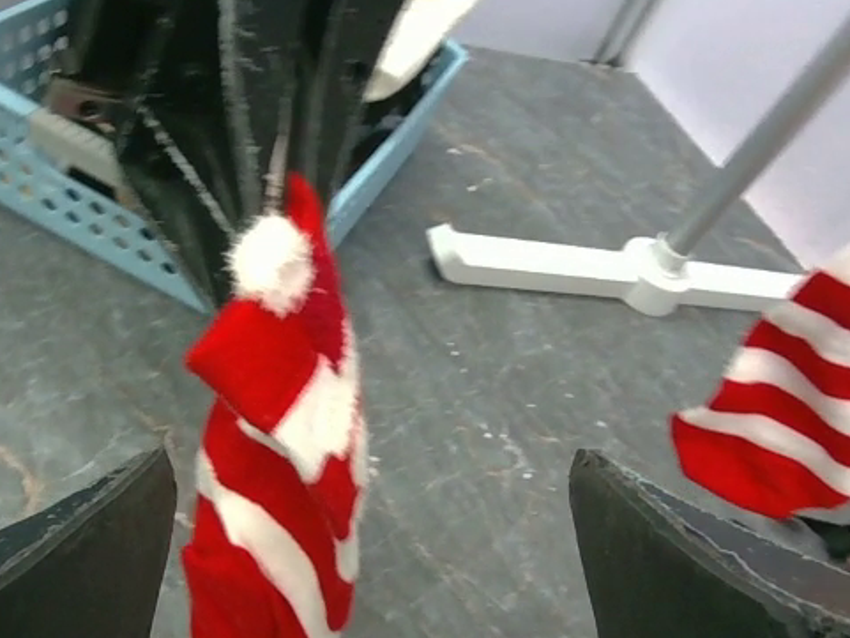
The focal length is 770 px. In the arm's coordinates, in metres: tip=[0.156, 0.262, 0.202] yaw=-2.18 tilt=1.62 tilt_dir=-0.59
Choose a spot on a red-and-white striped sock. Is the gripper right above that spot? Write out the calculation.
Red-and-white striped sock: at (260, 495)
Going straight down, the gripper lands at: (341, 516)
Gap right in the picture ≈ -0.017 m
Gap up in the picture ≈ 0.008 m
Picture right, in the arm's axes = (cos(yaw), sin(yaw)) = (cos(-2.18), sin(-2.18)) = (-0.572, -0.820)
Picture up, in the arm's axes = (-sin(yaw), cos(yaw)) = (0.820, -0.572)
Move = gap right × picture right + gap up × picture up = -0.017 × (-0.572, -0.820) + 0.008 × (0.820, -0.572) = (0.016, 0.009) m
Goal = tip + move = (0.156, 0.262) + (0.016, 0.009) = (0.172, 0.271) m
Length of the move = √(0.016² + 0.009²) = 0.018 m
Lined up (within 0.02 m)? 0.018 < 0.02, so yes
